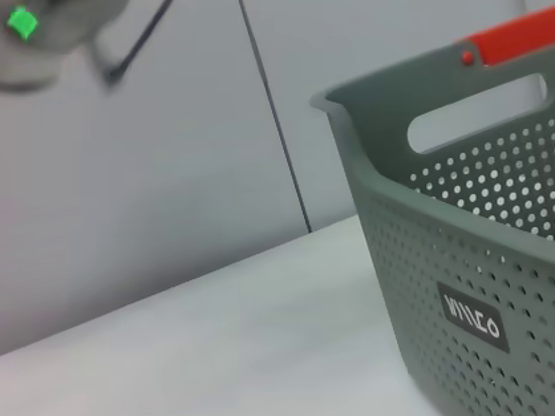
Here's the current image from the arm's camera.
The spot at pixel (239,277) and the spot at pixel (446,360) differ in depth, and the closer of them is the spot at pixel (446,360).
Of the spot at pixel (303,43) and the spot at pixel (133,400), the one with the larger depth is the spot at pixel (303,43).
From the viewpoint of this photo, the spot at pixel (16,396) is 28 inches away.
